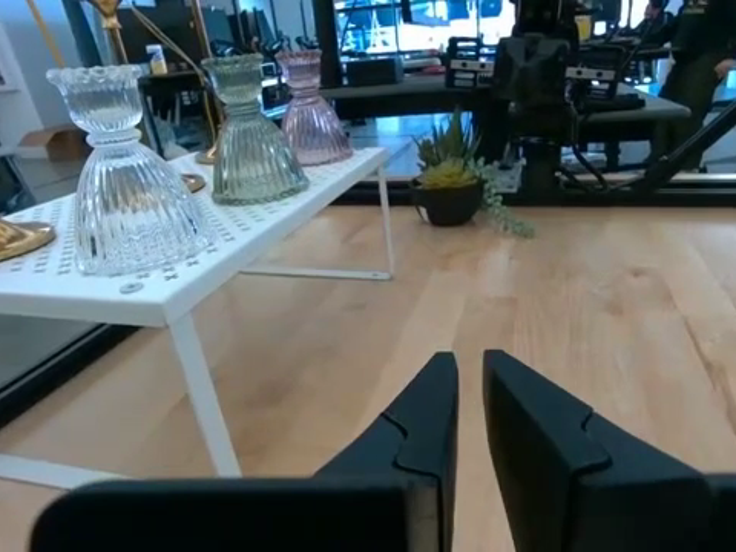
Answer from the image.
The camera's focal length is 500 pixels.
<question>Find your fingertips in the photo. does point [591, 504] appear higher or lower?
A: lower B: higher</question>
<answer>A: lower</answer>
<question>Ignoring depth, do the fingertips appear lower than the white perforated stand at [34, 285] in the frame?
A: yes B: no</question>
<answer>A: yes</answer>
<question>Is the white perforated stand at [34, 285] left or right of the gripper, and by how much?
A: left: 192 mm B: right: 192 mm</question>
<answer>A: left: 192 mm</answer>
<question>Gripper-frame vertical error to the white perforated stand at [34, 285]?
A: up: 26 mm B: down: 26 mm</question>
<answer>B: down: 26 mm</answer>
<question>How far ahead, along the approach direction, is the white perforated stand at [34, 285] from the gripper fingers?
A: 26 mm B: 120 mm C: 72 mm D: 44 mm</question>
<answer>B: 120 mm</answer>
